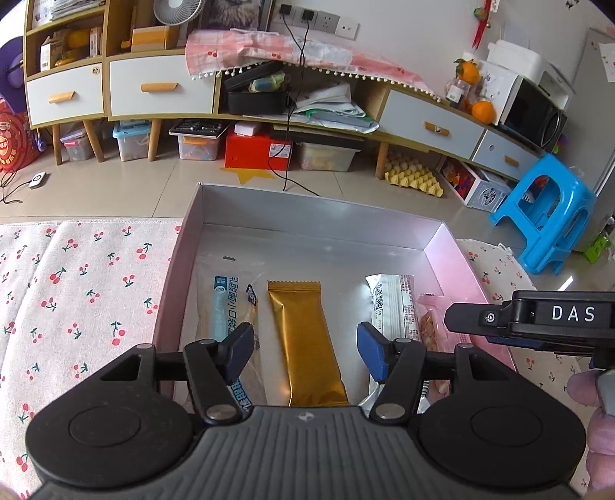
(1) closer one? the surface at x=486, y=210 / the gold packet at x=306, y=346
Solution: gold packet at x=306, y=346
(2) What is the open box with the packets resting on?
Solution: It is resting on a table covered with a white cloth printed with red cherries.
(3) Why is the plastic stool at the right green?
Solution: It isn't green; it's blue.
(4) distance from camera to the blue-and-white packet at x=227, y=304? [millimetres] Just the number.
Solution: 172
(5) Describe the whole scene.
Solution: A black gripper reaches toward an open box holding several packets, on a table with a cherry-patterned cloth. Behind it is a tiled floor with a blue plastic stool, and a long cabinet with white drawers. Plastic tubs and other boxes are stored beneath the cabinet.
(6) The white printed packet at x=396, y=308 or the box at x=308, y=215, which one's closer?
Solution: white printed packet
